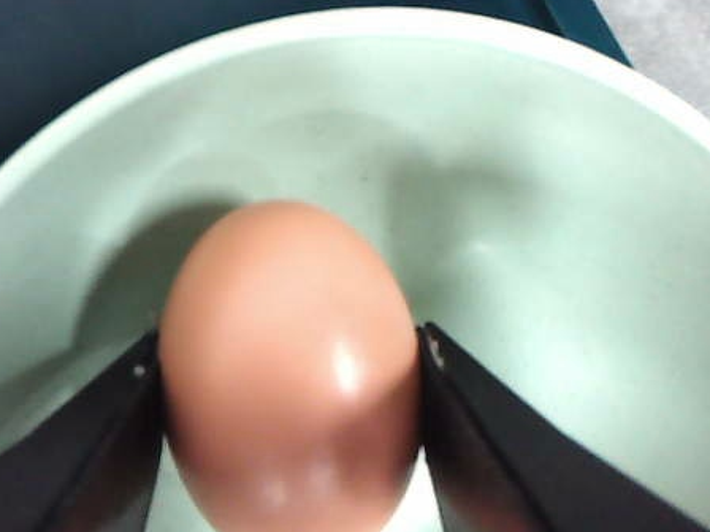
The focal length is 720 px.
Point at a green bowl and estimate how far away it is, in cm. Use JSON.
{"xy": [558, 212], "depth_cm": 12.6}
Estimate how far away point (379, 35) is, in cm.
9.4
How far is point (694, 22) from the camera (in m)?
0.160
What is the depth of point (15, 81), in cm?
14.3
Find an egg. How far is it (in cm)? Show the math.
Location: (290, 350)
Edges: (164, 379), (419, 379)
Span in pixels = 419 − 164 = 255 px
True span ≈ 3.9 cm
Distance = focal length × true span / span in pixels = 720 × 3.9 / 255 = 11.0 cm
